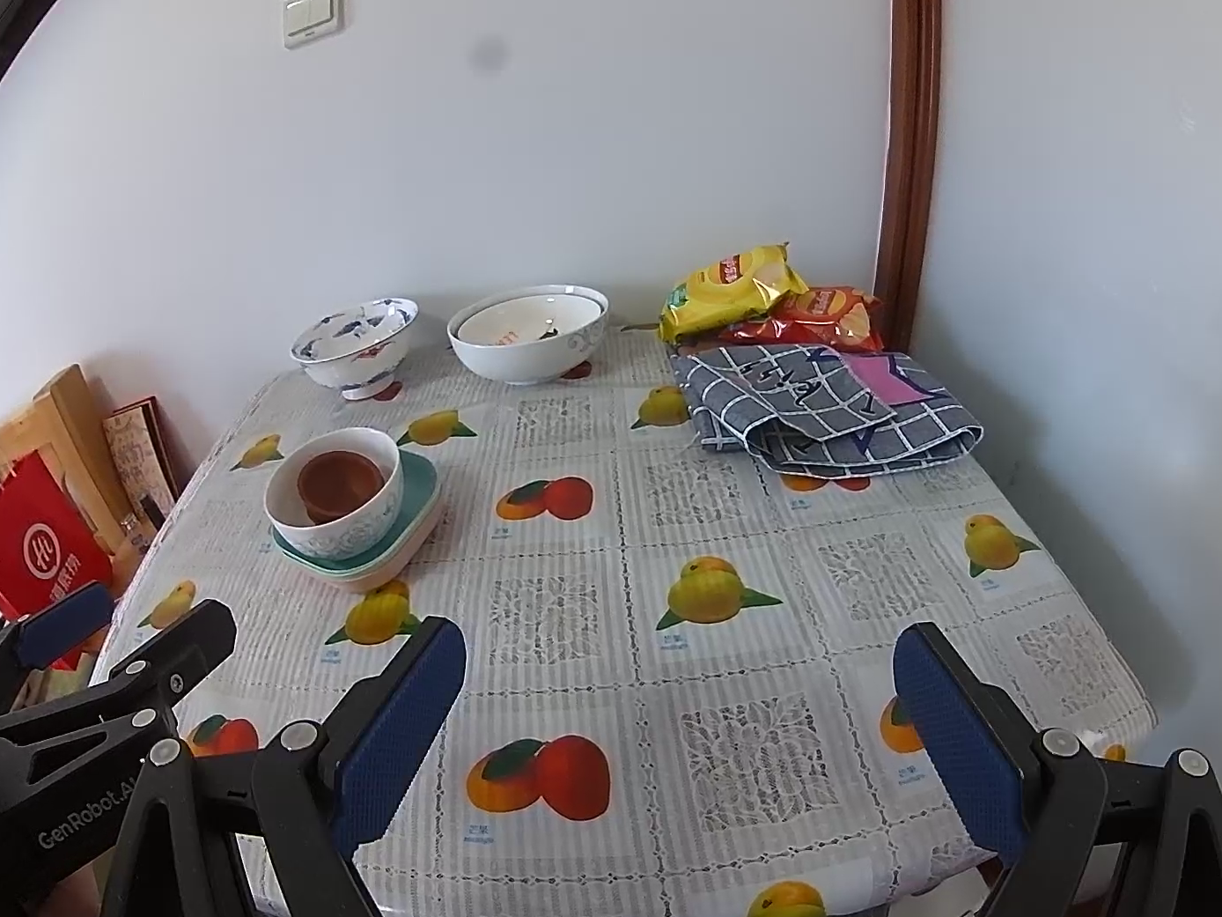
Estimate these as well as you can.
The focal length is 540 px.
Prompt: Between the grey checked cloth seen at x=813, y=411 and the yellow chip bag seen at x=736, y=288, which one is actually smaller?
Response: The yellow chip bag.

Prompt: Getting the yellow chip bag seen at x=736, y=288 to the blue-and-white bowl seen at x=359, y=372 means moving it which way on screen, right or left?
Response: Left.

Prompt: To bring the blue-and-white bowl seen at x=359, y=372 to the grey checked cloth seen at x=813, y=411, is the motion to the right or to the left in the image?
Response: Right.

